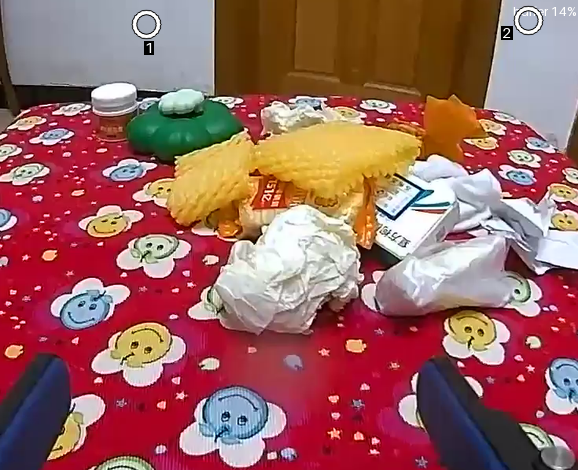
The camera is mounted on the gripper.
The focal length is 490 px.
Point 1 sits 1660 mm from the camera.
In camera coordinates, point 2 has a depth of 1351 mm.
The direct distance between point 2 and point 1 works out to 1380 mm.
